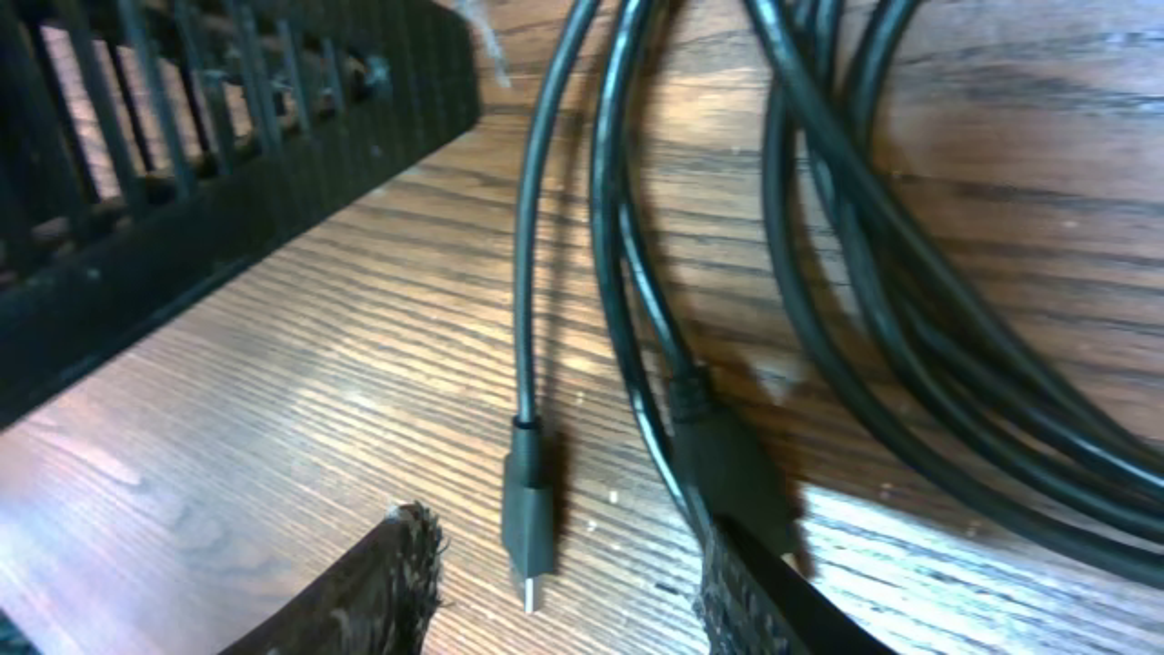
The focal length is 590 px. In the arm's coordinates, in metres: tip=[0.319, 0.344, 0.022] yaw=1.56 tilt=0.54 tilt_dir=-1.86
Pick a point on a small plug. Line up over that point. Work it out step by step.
Small plug: pixel (528, 490)
Spot straight below the gripper: (651, 460)
Gap right in the image ≈ -0.024 m
Gap up in the image ≈ -0.010 m
Image right, in the arm's axes = (cos(yaw), sin(yaw)) = (cos(1.56), sin(1.56)) = (0.011, 1.000)
Image up, in the arm's axes = (-sin(yaw), cos(yaw)) = (-1.000, 0.011)
Move = gap right * image right + gap up * image up = -0.024 * (0.011, 1.000) + (-0.010) * (-1.000, 0.011) = (0.010, -0.024) m
Target = tip + move = (0.319, 0.344) + (0.010, -0.024) = (0.329, 0.320) m
Length of the move = sqrt(0.010^2 + (-0.024)^2) = 0.026 m
Already lined up (within 0.02 m)? 0.026 >= 0.02, so no
